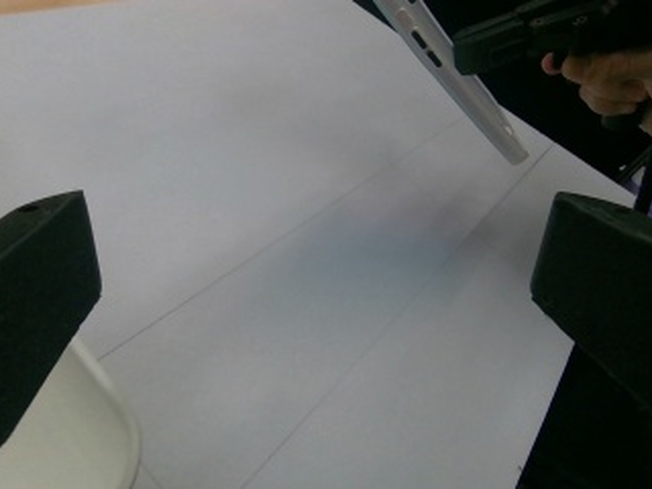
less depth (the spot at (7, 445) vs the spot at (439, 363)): the spot at (7, 445)
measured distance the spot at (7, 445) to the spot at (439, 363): 9.3 inches
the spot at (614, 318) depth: 2.9 inches
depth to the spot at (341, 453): 9.1 inches
